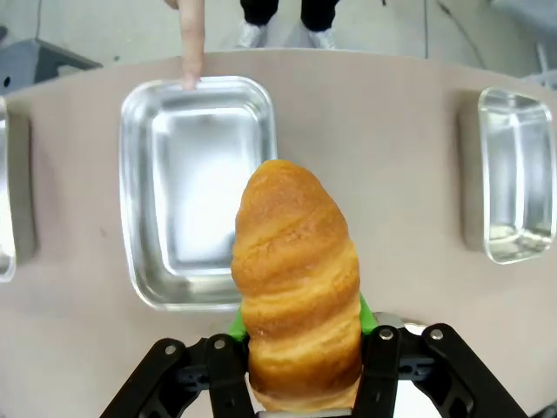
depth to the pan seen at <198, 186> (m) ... 0.29
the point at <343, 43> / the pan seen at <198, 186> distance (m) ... 1.16
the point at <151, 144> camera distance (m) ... 0.28
